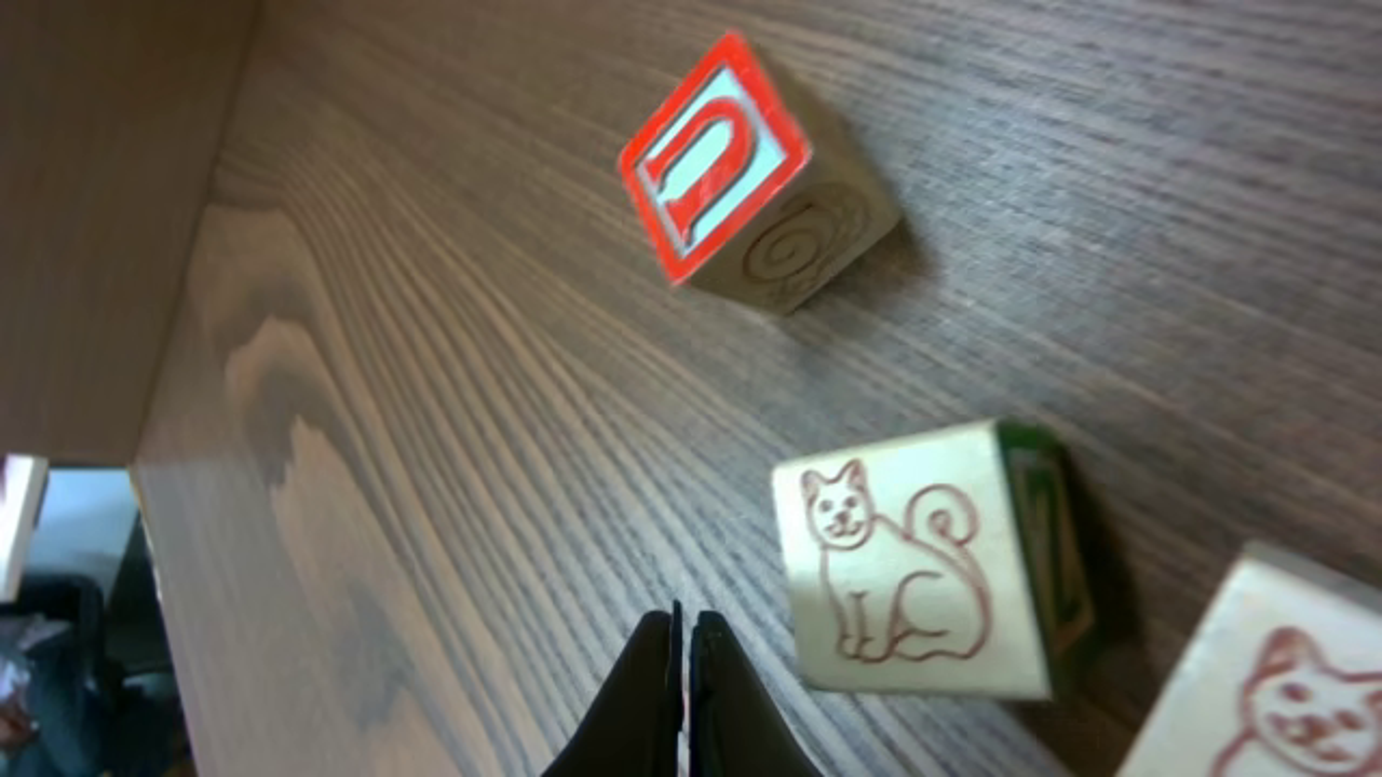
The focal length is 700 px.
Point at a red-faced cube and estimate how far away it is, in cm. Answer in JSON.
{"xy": [756, 186], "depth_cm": 10.2}
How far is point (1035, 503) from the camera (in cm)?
8.1
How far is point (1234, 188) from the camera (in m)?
0.089
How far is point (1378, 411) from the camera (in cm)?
7.9
